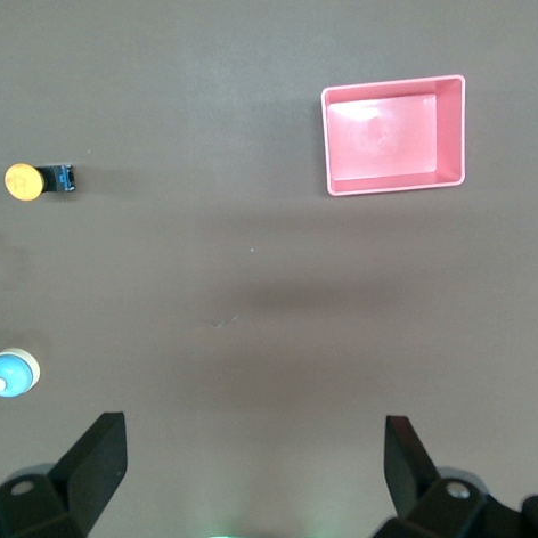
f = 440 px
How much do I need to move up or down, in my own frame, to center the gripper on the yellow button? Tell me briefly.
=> Offset is 116 millimetres up.
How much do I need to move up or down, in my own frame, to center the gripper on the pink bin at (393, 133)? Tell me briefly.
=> Offset is 172 millimetres up.
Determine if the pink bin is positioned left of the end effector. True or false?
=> False
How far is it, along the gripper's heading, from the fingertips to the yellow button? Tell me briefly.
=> It's 313 millimetres.
